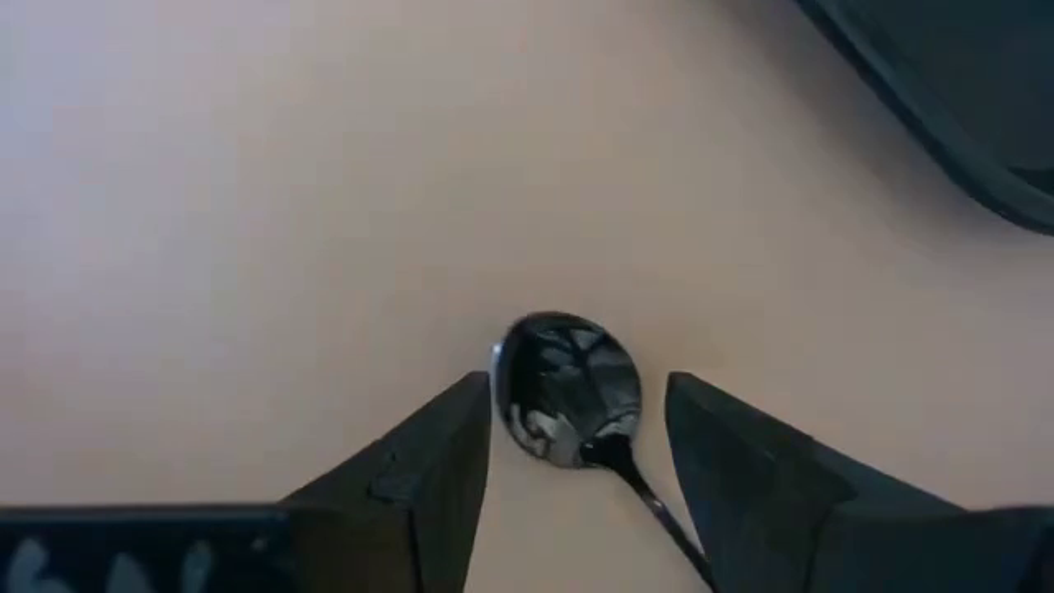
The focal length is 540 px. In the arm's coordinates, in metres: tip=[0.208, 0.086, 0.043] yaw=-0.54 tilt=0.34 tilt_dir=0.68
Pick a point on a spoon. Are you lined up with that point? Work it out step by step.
Spoon: pixel (565, 379)
Going straight down, the gripper lands at: (561, 376)
Offset right in the picture ≈ 0.001 m
Offset up in the picture ≈ -0.002 m
Picture right, in the arm's axes = (cos(yaw), sin(yaw)) = (cos(-0.54), sin(-0.54)) = (0.858, -0.514)
Picture up, in the arm's axes = (-sin(yaw), cos(yaw)) = (0.514, 0.858)
Move = offset right × picture right + offset up × picture up = 0.001 × (0.858, -0.514) + (-0.002) × (0.514, 0.858) = (0.000, -0.002) m
Target = tip + move = (0.208, 0.086) + (0.000, -0.002) = (0.208, 0.084) m
Length of the move = √(0.000² + (-0.002)²) = 0.002 m
Lined up (within 0.02 m)? 0.002 < 0.02, so yes
